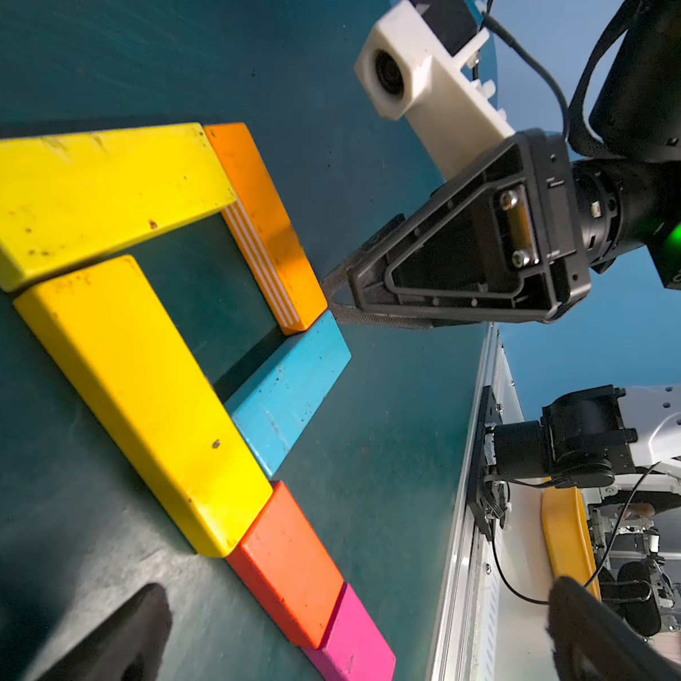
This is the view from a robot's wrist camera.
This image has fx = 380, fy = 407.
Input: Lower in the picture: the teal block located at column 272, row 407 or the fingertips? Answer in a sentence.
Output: In the picture, the fingertips appear lower than the teal block located at column 272, row 407.
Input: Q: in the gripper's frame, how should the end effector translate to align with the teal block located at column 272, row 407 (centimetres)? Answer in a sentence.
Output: Move 3.5 centimeters to the left and 0.4 centimeters up to align with the teal block located at column 272, row 407.
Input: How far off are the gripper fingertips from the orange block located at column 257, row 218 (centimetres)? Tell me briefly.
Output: Approximately 13.5 centimeters.
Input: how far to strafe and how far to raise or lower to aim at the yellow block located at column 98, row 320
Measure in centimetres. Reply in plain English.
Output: 7.0 centimeters to the left and 5.1 centimeters up, then it's aligned.
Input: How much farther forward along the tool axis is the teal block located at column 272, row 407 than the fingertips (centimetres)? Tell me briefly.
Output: Close to 6.7 centimeters.
